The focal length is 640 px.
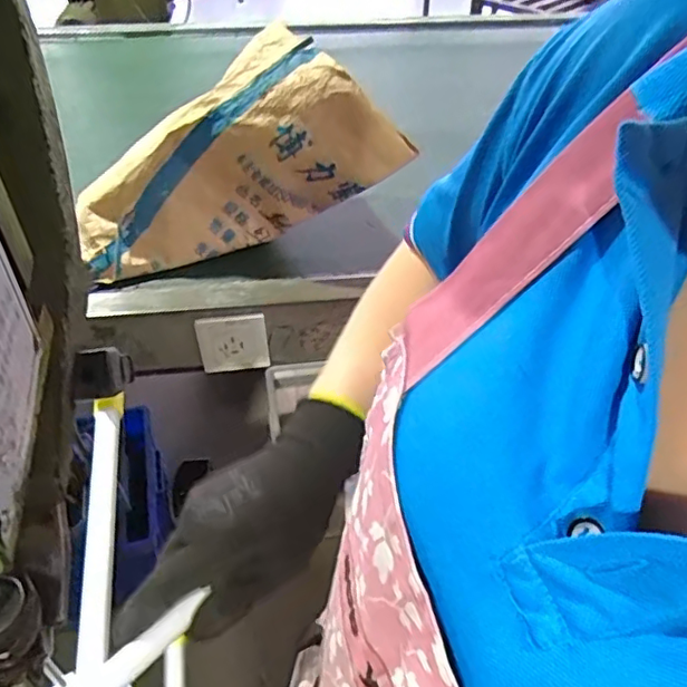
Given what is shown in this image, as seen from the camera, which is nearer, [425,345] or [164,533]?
[425,345]

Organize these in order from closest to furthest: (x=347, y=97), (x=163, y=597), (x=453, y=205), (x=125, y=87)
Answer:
(x=163, y=597) < (x=453, y=205) < (x=347, y=97) < (x=125, y=87)

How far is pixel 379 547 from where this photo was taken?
231 mm

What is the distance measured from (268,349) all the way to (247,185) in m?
0.226

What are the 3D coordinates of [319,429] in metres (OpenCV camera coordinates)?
(-0.015, 0.054, 0.397)

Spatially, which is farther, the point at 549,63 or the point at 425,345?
the point at 549,63

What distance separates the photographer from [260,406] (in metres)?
2.095

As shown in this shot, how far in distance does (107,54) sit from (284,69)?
0.966 meters

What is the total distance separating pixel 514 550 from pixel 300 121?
694mm

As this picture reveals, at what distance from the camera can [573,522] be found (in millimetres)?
191

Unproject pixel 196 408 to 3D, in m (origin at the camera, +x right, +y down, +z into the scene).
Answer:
(-0.452, 0.201, 1.971)

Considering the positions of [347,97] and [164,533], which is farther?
[164,533]

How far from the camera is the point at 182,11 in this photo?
256.9 cm

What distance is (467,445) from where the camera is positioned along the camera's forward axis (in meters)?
0.213

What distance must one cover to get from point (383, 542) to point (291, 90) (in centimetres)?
69.1

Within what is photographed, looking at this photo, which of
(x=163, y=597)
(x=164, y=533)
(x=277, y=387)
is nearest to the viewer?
(x=163, y=597)

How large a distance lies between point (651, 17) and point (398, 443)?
7.10 inches

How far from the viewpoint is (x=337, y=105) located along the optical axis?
78.5cm

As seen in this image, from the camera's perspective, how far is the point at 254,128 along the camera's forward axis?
814 millimetres

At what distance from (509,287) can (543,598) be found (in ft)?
0.343

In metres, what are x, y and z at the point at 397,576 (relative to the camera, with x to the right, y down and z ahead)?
(0.019, 0.082, 0.225)

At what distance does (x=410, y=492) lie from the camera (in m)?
0.218

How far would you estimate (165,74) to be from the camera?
148.7 centimetres
